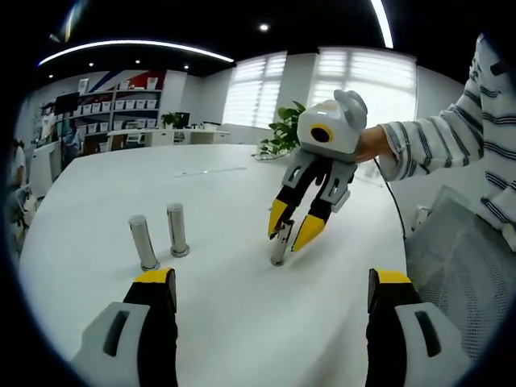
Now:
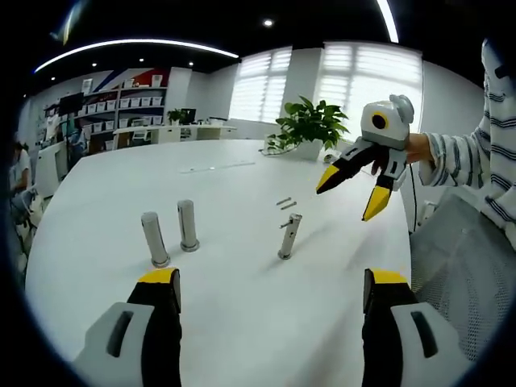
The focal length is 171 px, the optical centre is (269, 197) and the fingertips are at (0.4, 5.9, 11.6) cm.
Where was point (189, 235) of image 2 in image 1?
[179, 239]
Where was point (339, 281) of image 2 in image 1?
[335, 287]
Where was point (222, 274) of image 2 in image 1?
[214, 280]
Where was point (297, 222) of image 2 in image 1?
[289, 227]
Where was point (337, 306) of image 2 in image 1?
[334, 313]
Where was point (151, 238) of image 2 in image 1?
[140, 242]
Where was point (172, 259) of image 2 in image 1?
[162, 264]
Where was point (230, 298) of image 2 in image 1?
[222, 305]
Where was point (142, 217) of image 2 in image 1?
[130, 220]
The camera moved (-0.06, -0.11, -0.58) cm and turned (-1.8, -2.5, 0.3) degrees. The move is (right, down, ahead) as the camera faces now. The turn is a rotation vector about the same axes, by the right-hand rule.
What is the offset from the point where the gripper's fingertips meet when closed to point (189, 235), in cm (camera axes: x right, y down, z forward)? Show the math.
Match in image 1: (179, 239)
Lens distortion: too large to triangulate
Depth ≈ 19.0 cm
Right of the camera ≈ -9.7 cm
Down from the camera ≈ 4.7 cm
Offset = (right, down, depth) − fingertips = (-9.7, 4.7, 19.0) − (0.4, 5.9, 11.6) = (-10.1, -1.2, 7.4) cm
Would the fingertips close on that exact spot? no
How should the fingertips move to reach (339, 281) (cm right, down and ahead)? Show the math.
Match in image 1: (335, 287)
Lens distortion: too large to triangulate
Depth ≈ 18.7 cm
Right of the camera ≈ 9.1 cm
Down from the camera ≈ 10.9 cm
Offset = (right, down, depth) − fingertips = (9.1, 10.9, 18.7) − (0.4, 5.9, 11.6) = (8.7, 5.0, 7.1) cm
Would the fingertips close on that exact spot? no
